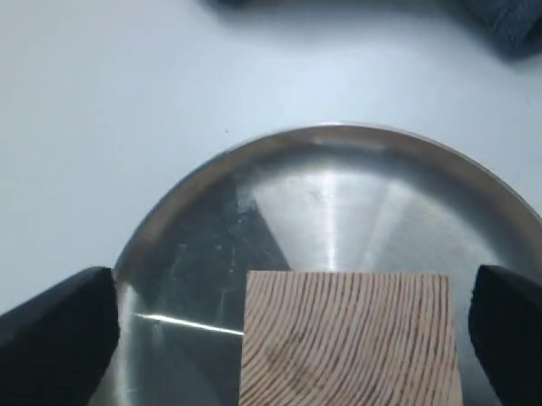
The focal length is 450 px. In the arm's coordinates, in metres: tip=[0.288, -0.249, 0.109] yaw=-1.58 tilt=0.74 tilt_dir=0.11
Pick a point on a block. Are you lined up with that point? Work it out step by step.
Block: pixel (350, 355)
Spot straight below the gripper: (308, 333)
Offset right in the image: about 0.015 m
Offset up in the image: about -0.008 m
Image right, in the arm's axes = (cos(yaw), sin(yaw)) = (cos(-1.58), sin(-1.58)) = (-0.009, -1.000)
Image up, in the arm's axes = (-sin(yaw), cos(yaw)) = (1.000, -0.009)
Move = offset right * image right + offset up * image up = 0.015 * (-0.009, -1.000) + (-0.008) * (1.000, -0.009) = (-0.008, -0.015) m
Goal = tip + move = (0.288, -0.249) + (-0.008, -0.015) = (0.280, -0.264) m
Length of the move = sqrt((-0.008)^2 + (-0.015)^2) = 0.017 m
Lined up (within 0.02 m)? 0.017 < 0.02, so yes
